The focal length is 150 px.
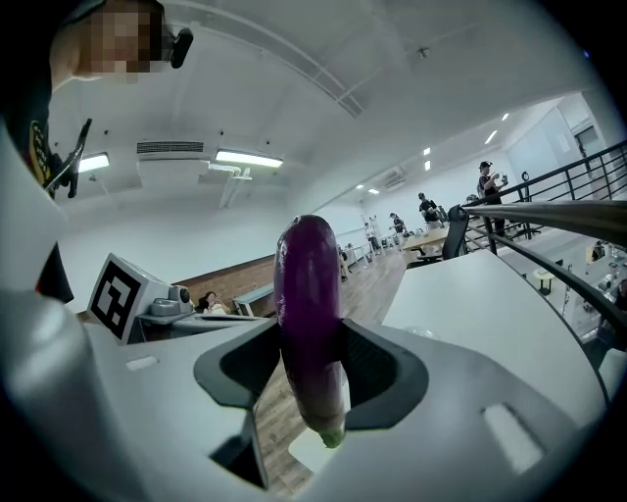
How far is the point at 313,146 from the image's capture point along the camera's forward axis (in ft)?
9.816

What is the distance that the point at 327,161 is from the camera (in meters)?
3.137

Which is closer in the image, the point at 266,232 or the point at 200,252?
the point at 200,252

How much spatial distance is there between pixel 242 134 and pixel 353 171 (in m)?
2.231

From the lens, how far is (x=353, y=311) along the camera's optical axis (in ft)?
7.683

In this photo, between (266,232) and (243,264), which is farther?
(266,232)

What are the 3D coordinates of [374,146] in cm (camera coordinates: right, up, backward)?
(118.0, 198.6, -242.1)

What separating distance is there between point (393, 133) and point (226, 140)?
9.757 feet

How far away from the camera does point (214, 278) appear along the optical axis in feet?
8.821

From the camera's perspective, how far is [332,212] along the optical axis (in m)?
5.307

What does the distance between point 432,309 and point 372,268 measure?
4.353 m

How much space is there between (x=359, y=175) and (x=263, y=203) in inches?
101.45

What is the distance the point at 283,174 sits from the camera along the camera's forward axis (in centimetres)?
350.2

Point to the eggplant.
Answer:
[309, 295]

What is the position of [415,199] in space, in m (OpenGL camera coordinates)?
(4.253, 2.060, -5.300)

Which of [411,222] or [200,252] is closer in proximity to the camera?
[200,252]

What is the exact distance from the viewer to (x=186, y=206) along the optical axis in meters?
2.472

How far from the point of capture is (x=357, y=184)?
9.533 feet
